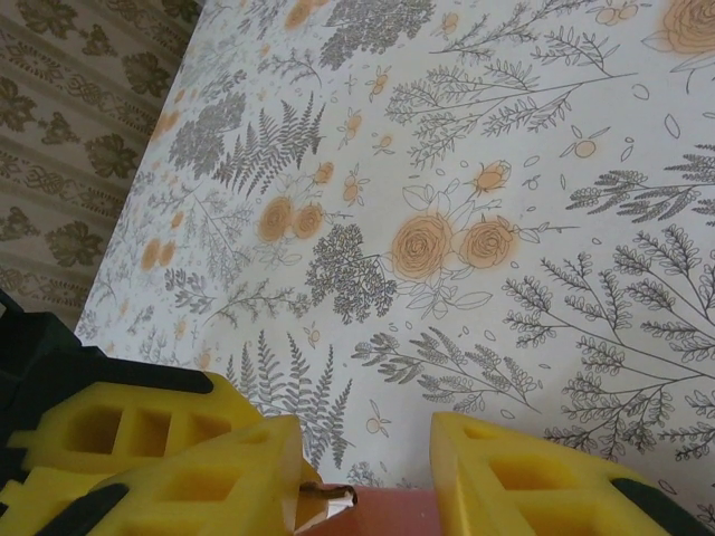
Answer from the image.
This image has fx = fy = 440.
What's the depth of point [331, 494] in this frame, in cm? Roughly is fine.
9

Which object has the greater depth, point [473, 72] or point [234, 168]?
point [234, 168]

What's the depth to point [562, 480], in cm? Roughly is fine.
7

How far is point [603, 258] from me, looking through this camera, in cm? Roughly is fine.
19

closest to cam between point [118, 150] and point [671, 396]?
point [671, 396]

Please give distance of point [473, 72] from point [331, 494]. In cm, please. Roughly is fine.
26

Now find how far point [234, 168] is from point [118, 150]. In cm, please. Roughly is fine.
34

